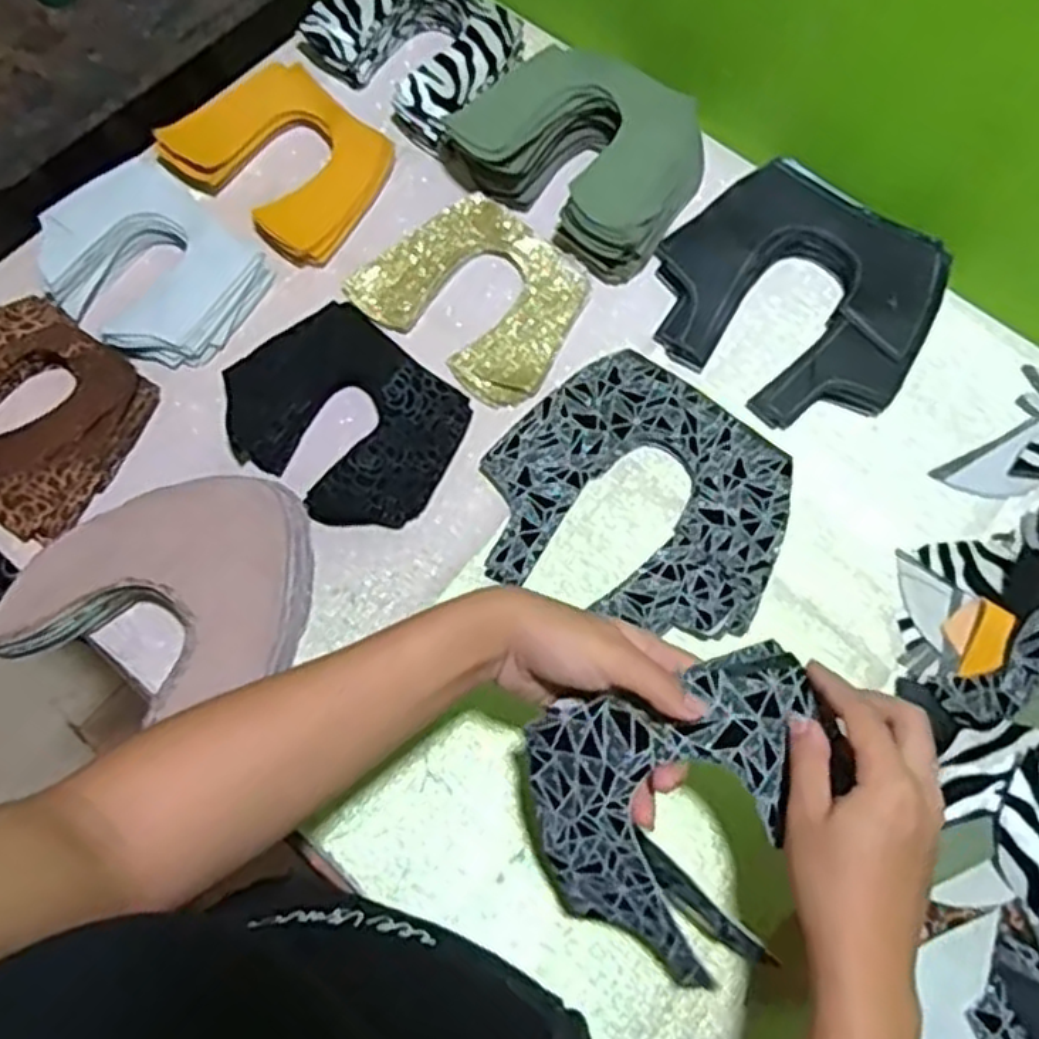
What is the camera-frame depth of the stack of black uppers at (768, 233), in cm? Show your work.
Edges: (660, 243), (906, 377)
Actual size across the line of sight ≈ 20.8 cm
Apparent size = √((906 - 660)² + (377 - 243)²) = 280 px
Focal length ≈ 900 px
Depth = focal length × actual size / apparent size = 900 × 20.8 / 280 = 66.9 cm
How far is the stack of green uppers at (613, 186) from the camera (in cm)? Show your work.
Edges: (450, 117), (647, 263)
Actual size across the line of sight ≈ 18.9 cm
Apparent size = √((647 - 450)² + (263 - 117)²) = 245 px
Depth = focal length × actual size / apparent size = 900 × 18.9 / 245 = 69.4 cm
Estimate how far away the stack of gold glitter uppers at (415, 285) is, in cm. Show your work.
Edges: (374, 259), (540, 388)
Actual size across the line of sight ≈ 15.9 cm
Apparent size = √((540 - 374)² + (388 - 259)²) = 210 px
Depth = focal length × actual size / apparent size = 900 × 15.9 / 210 = 68.1 cm
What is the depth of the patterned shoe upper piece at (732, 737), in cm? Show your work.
Edges: (700, 660), (700, 989)
Actual size across the line of sight ≈ 17.0 cm
Apparent size = 989 - 660 = 329 px
Depth = focal length × actual size / apparent size = 900 × 17.0 / 329 = 46.5 cm
